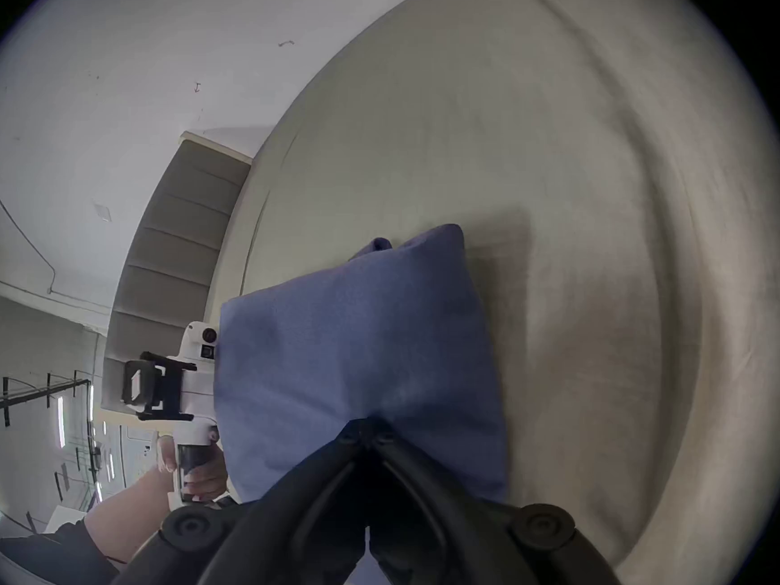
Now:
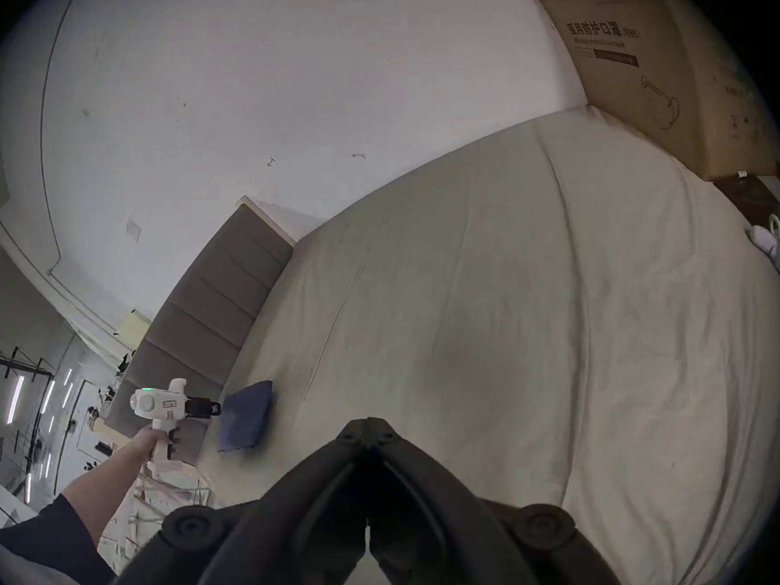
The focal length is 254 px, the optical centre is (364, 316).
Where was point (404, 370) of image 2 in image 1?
[301, 260]
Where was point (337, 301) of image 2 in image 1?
[266, 199]
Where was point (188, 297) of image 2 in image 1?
[146, 253]
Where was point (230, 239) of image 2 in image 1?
[177, 180]
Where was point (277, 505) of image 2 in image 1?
on the gripper
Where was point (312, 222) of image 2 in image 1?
[263, 131]
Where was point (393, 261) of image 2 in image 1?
[314, 127]
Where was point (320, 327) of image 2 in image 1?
[251, 236]
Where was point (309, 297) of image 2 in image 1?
[251, 207]
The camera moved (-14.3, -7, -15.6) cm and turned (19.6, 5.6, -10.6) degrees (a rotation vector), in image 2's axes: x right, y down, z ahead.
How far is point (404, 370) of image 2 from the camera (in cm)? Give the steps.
Same point in image 1: (301, 260)
Lens distortion: small
Without the rotation = (301, 260) rotated by (-19.6, -5.6, 10.6) degrees = (279, 334)
Parallax in x = 279 − 404 = -125 px
Pixels from centre = 279 − 364 = -85 px
Depth = (focal length × move right − pixels from centre × move ahead) ÷ parallax = (254 × (-14.3) − (-85) × (-15.6)) ÷ (-125) = (-3632.2 − 1326) ÷ (-125) = -4958.2 ÷ (-125) = 39.7 cm
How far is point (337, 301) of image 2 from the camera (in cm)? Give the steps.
Same point in image 1: (266, 199)
Lens distortion: too large to triangulate
Estimated depth ≈ 65.0 cm
